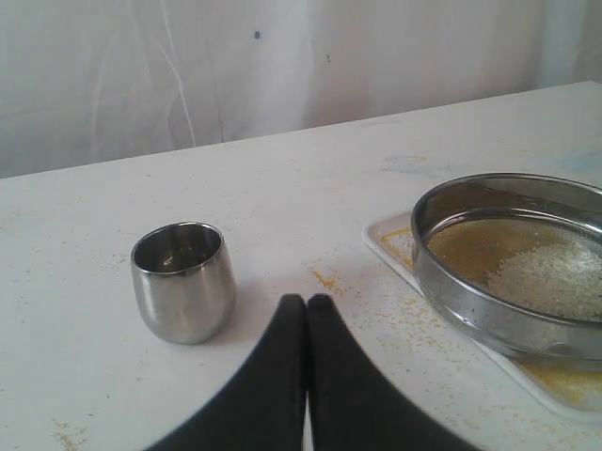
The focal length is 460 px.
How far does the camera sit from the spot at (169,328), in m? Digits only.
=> 0.337
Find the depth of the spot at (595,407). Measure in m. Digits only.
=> 0.289
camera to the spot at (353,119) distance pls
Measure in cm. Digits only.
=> 82.8
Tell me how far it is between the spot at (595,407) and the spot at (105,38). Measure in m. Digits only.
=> 0.702
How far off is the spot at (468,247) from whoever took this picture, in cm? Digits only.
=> 43.6
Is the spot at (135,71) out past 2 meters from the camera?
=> No.
